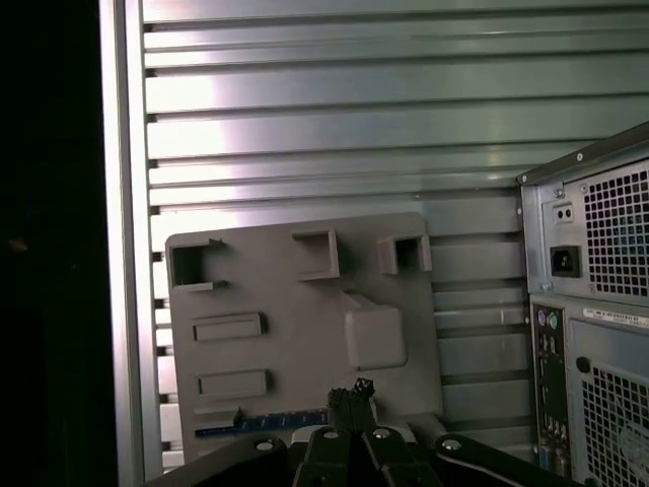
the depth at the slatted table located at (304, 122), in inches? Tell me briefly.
That's 13.5 in.
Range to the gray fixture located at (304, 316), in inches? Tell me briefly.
13.1 in or so.
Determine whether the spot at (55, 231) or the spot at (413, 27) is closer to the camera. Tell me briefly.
The spot at (413, 27) sits closer.
